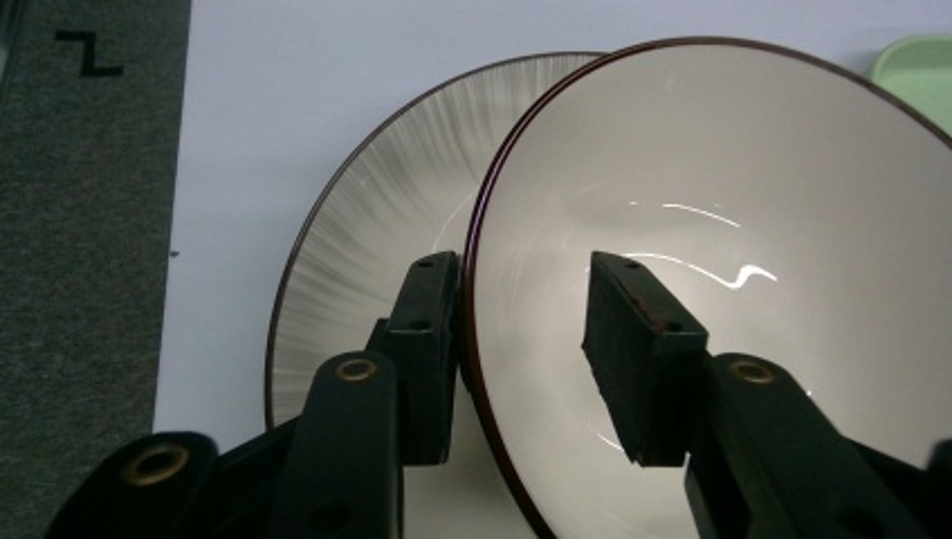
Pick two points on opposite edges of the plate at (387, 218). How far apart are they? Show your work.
True size ≈ 11.2 cm
Opposite edges: (267, 356), (539, 54)
Size in pixels = √((539 − 267)² + (356 − 54)²) = 406 px
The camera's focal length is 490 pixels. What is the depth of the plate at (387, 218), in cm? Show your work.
Depth = focal length × true size ÷ size in pixels = 490 × 11.2 ÷ 406 = 13.5 cm
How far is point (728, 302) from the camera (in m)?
0.140
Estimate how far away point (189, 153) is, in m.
0.155
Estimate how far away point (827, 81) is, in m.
0.104
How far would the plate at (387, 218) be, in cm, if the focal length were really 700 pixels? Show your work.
Depth = focal length × true size ÷ size in pixels = 700 × 11.2 ÷ 406 = 19.3 cm
